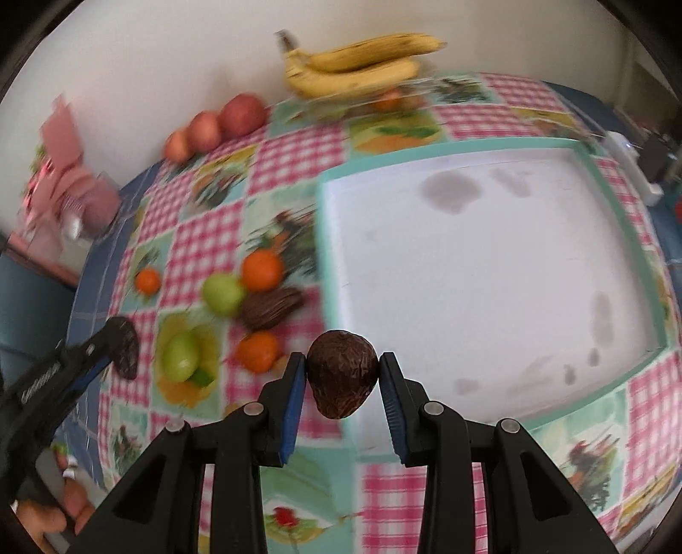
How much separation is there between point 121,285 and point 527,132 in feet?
1.987

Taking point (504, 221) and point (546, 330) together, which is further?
point (504, 221)

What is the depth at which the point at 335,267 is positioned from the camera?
199mm

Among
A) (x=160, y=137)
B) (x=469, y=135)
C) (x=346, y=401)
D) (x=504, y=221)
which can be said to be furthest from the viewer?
(x=160, y=137)

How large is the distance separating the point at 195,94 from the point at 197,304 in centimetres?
40.7

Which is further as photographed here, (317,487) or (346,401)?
(317,487)

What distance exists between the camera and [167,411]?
211 mm

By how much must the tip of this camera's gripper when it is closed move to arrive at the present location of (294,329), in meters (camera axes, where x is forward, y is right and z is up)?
(0.076, -0.037, 0.008)

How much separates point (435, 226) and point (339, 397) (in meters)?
0.155

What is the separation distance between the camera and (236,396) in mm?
198

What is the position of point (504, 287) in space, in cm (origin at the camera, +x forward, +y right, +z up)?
(16.6, 12.1, 0.4)

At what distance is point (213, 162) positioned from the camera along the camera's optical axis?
0.340m

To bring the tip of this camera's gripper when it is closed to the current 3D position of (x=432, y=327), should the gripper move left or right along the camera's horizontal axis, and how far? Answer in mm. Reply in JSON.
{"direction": "right", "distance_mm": 63}

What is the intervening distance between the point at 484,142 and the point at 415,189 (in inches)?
3.28

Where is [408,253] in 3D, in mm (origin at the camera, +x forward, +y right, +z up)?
(195, 53, 30)

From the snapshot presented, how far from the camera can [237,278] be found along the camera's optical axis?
21.0 cm

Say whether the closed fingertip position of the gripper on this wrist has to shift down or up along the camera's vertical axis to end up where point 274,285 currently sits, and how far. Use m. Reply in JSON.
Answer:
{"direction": "up", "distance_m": 0.043}

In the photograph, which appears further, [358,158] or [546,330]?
[358,158]

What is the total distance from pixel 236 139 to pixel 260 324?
0.341 meters

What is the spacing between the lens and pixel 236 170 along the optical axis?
305mm

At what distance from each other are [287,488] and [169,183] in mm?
480

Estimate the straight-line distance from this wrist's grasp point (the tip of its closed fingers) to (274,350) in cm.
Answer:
7.2

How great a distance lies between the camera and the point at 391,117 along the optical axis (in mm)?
266

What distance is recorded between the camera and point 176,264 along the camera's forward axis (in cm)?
27.8

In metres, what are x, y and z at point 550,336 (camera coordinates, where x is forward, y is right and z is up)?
(0.144, 0.154, -0.032)

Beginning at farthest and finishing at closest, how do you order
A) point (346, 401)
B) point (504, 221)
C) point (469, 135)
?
point (469, 135)
point (504, 221)
point (346, 401)

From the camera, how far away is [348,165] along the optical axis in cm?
20.8
